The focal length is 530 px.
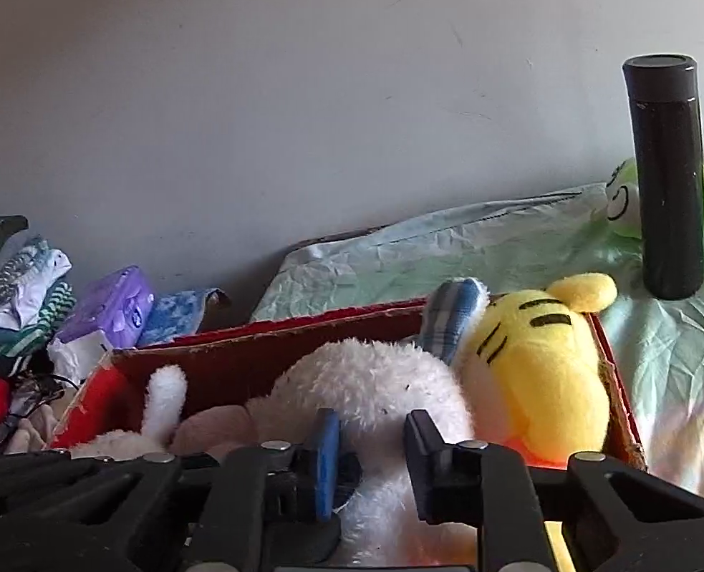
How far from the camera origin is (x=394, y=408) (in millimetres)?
142

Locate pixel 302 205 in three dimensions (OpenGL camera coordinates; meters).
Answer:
(-0.068, 0.111, -0.730)

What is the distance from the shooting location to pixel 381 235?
2.183 feet

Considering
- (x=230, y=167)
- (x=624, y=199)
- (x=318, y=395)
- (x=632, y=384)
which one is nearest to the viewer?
(x=318, y=395)

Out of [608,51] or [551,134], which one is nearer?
[608,51]

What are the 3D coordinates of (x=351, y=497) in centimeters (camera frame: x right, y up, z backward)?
(0.0, -5.5, -13.0)

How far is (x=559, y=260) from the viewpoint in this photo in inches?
20.42

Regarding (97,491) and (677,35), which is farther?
(677,35)

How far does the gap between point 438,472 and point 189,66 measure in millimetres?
684

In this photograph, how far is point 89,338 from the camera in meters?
0.585

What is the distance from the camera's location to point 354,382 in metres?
0.150

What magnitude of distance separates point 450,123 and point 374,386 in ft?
1.824

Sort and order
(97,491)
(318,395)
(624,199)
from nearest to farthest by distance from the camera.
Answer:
1. (97,491)
2. (318,395)
3. (624,199)

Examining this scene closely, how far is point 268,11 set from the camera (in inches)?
23.57

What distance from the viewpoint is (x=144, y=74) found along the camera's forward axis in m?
0.663

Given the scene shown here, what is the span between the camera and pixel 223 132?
69.2 cm

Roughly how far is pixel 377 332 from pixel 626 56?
516mm

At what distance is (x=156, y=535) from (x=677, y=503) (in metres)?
0.082

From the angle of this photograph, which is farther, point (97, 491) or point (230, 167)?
point (230, 167)

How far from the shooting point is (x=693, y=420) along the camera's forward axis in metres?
0.304

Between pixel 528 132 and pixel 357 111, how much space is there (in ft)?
0.710

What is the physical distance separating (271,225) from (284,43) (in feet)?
0.848

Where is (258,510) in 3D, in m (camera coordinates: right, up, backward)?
(-0.014, -0.033, -0.072)
